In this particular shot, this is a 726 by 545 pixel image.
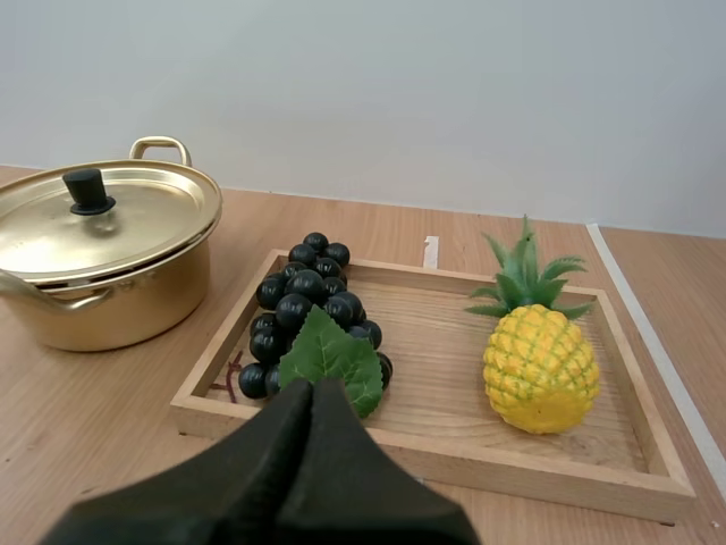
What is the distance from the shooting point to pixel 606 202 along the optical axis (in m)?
0.446

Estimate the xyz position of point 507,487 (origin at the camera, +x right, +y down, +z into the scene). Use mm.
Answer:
(72, 107, 221)

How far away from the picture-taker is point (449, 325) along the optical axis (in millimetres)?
316

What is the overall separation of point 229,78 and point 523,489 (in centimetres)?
43.2

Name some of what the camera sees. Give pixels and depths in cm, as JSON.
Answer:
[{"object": "wooden tray", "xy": [431, 463], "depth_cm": 22.1}]

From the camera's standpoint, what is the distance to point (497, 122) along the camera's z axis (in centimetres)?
41.8

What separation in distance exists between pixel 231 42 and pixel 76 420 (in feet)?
1.148

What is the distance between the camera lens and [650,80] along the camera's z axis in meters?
0.377

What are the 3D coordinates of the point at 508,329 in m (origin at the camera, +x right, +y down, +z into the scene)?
(0.078, 0.029, 0.240)

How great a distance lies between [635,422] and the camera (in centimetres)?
24.6

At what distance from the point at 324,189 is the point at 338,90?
108 mm

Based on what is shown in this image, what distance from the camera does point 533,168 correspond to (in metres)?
0.439

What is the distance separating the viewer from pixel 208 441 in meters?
0.244

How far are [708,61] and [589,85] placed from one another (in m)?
0.090

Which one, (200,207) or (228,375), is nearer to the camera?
(228,375)

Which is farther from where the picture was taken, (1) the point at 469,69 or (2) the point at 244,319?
(1) the point at 469,69

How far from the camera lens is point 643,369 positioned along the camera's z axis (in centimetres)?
29.7

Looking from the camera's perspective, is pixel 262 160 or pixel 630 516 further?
pixel 262 160
